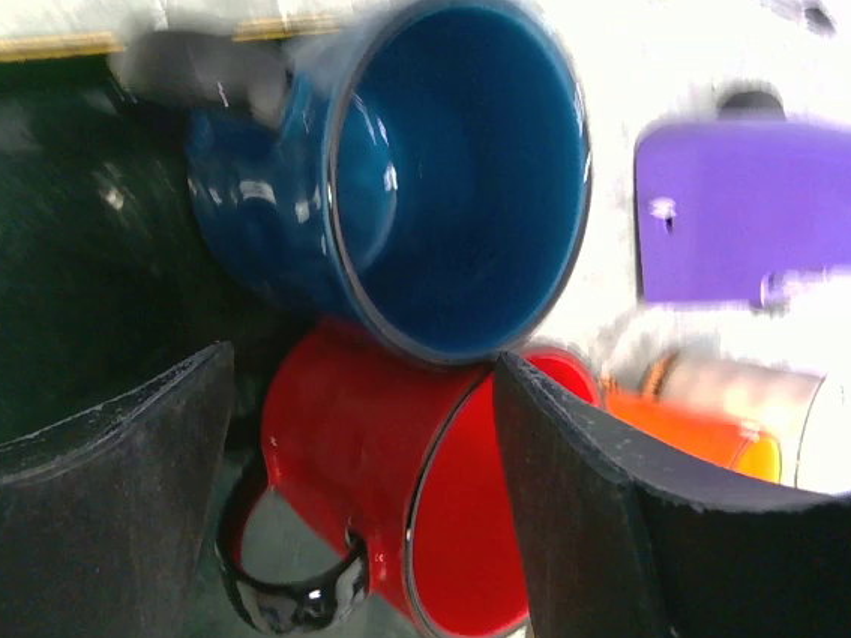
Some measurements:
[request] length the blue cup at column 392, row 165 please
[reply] roughly 11.3 cm
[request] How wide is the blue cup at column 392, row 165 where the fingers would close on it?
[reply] roughly 6.5 cm
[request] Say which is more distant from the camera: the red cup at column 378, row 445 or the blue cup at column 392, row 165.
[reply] the blue cup
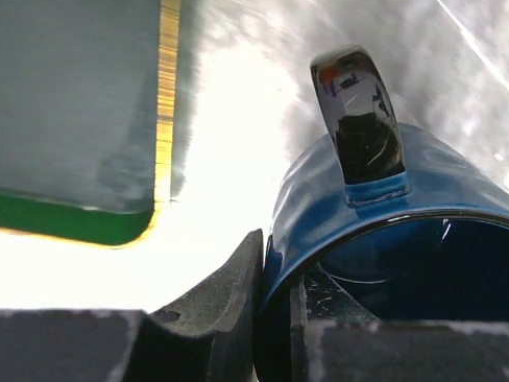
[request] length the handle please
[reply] roughly 3.2 cm
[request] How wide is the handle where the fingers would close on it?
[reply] roughly 1.5 cm
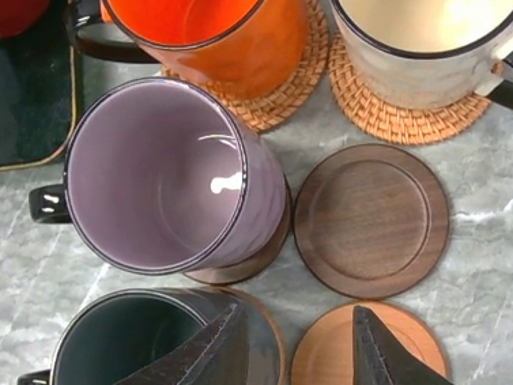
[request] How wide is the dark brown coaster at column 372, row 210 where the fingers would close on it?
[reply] roughly 8.9 cm
